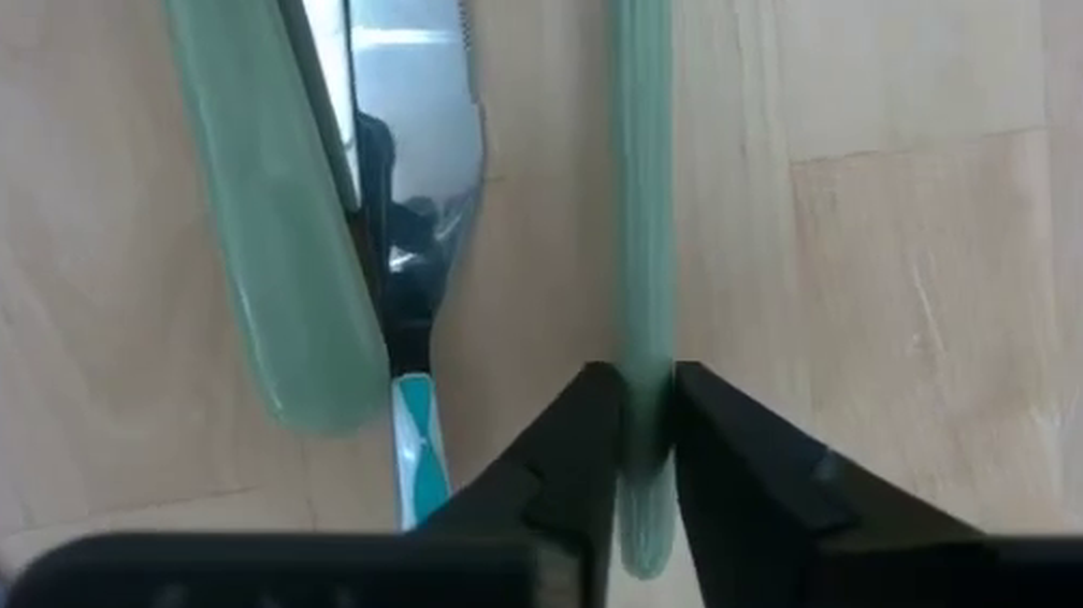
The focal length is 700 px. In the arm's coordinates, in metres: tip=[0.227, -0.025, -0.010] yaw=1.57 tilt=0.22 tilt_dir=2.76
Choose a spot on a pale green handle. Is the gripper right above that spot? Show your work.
Pale green handle: pixel (639, 288)
Where the gripper would land: (639, 387)
Error right in the image ~ -0.001 m
Error up in the image ~ 0.017 m
Image right, in the arm's axes = (cos(yaw), sin(yaw)) = (cos(1.57), sin(1.57)) = (0.001, 1.000)
Image up, in the arm's axes = (-sin(yaw), cos(yaw)) = (-1.000, 0.001)
Move = error right * image right + error up * image up = -0.001 * (0.001, 1.000) + 0.017 * (-1.000, 0.001) = (-0.017, -0.001) m
Target = tip + move = (0.227, -0.025) + (-0.017, -0.001) = (0.210, -0.026) m
Distance to move = sqrt((-0.017)**2 + (-0.001)**2) = 0.017 m
Lined up (within 0.02 m)? 0.017 < 0.02, so yes
